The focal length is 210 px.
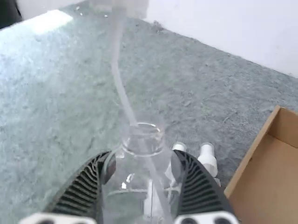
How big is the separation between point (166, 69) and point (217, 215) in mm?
406

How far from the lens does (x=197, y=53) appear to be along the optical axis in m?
0.509

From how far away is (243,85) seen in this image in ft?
1.435

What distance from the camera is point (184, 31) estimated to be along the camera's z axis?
594 millimetres

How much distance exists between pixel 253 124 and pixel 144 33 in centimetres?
36.0

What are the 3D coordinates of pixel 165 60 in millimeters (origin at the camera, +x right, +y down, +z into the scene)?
(29, -120, 486)

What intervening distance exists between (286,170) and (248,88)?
0.602 feet

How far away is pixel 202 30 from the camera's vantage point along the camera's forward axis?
0.563 m

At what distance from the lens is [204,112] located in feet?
1.234

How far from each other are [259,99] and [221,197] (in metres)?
0.377

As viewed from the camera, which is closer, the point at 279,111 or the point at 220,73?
the point at 279,111

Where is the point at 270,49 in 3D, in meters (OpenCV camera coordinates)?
(0.275, -0.148, 0.494)

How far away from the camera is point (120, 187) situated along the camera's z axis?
0.112 metres

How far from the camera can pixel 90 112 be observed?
342mm

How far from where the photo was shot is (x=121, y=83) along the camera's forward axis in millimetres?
399

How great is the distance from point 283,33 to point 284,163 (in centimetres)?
29.9

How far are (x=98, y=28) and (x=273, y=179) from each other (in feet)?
1.628

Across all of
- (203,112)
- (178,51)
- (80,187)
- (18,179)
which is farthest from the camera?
(178,51)

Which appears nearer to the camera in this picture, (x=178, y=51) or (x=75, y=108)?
(x=75, y=108)

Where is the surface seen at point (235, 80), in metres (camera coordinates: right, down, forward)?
(0.174, -0.067, 0.446)

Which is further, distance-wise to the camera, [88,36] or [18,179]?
[88,36]

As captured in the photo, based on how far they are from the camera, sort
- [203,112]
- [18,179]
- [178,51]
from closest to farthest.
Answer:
[18,179], [203,112], [178,51]

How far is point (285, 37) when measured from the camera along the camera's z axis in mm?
461
